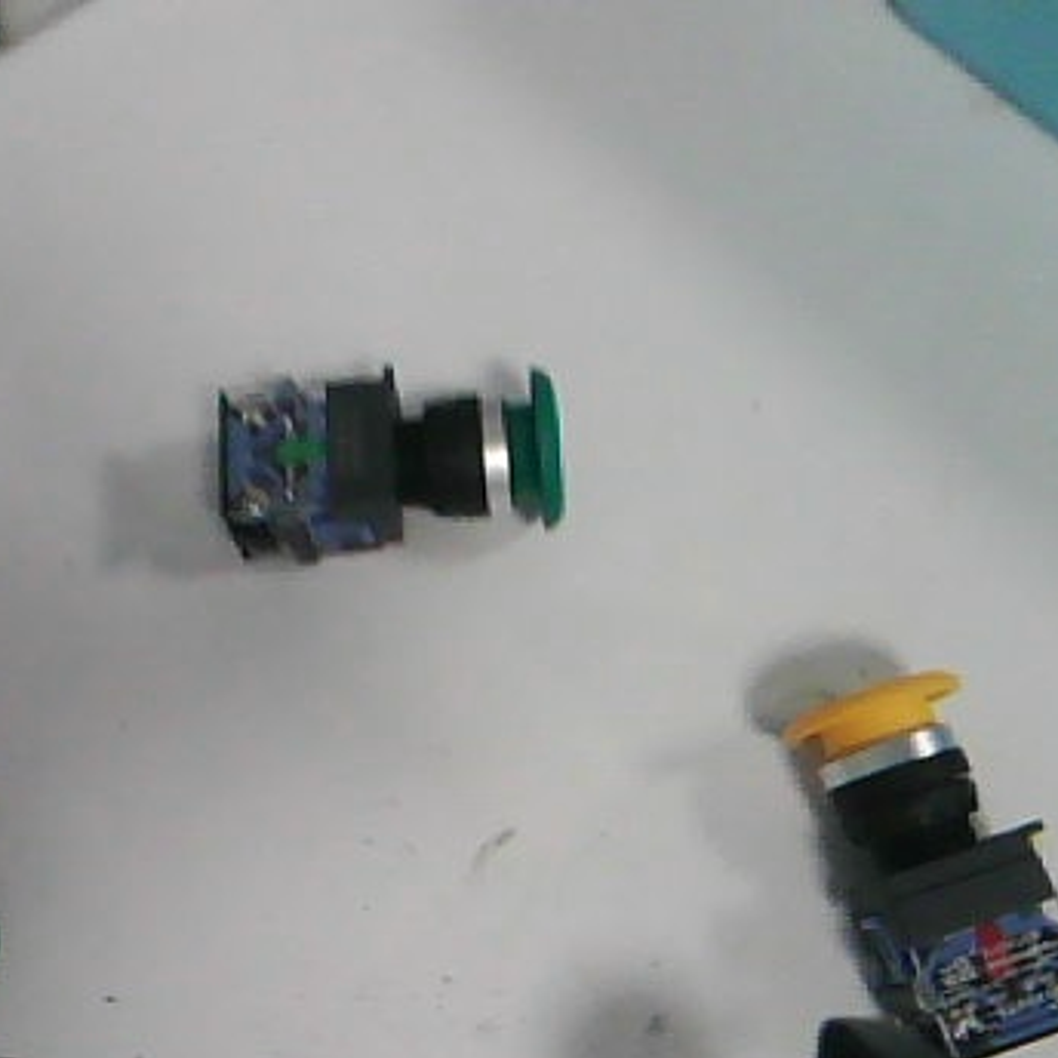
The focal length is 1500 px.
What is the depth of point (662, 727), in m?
0.35
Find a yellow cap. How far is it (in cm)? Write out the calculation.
Position in the image: (887, 708)
Endpoints: (789, 746), (957, 685)
Size in the image = √((957 - 789)² + (746 - 685)²) = 179 px
Physical size ≈ 3.7 cm
Depth = focal length × physical size / size in the image = 1500 × 3.7 / 179 = 31.0 cm
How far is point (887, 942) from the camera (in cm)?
31.3
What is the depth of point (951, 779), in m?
0.32
